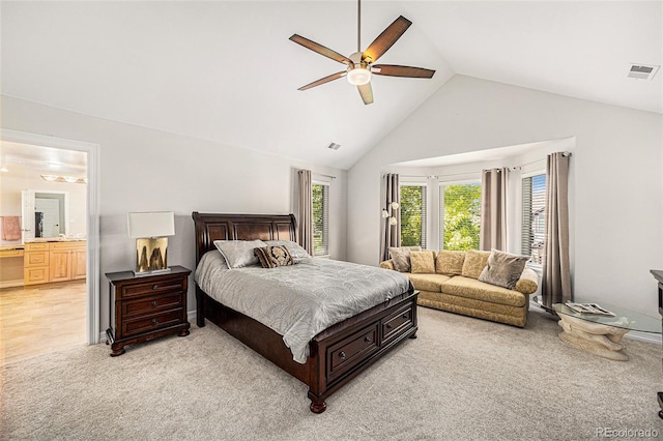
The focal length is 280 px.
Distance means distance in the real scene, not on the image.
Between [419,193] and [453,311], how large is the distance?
111 inches

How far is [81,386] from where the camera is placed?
241cm

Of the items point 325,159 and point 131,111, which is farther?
point 325,159

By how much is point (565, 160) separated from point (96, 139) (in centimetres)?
619

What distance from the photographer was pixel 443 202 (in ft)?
19.7

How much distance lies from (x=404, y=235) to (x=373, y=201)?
1.06m

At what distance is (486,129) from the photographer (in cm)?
459

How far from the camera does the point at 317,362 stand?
2.15m

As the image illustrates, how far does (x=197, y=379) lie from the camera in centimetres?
254

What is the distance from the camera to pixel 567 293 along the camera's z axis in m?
3.89

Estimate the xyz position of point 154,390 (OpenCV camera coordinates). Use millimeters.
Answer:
(-1504, 1451, 2365)

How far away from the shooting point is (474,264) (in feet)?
15.3

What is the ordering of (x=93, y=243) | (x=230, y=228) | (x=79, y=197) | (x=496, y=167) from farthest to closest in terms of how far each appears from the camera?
1. (x=79, y=197)
2. (x=496, y=167)
3. (x=230, y=228)
4. (x=93, y=243)

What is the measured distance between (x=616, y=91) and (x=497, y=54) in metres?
1.39

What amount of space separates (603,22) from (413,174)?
12.7 feet

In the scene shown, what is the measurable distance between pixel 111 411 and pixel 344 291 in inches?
79.4

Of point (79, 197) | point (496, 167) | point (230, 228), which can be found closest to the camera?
point (230, 228)

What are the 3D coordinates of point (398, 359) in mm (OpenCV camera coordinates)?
(699, 1459, 2908)

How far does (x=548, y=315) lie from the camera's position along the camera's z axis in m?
4.21

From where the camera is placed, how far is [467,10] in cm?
294

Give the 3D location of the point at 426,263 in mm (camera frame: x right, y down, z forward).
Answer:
(1710, 776, 5012)

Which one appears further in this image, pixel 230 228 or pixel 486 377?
pixel 230 228
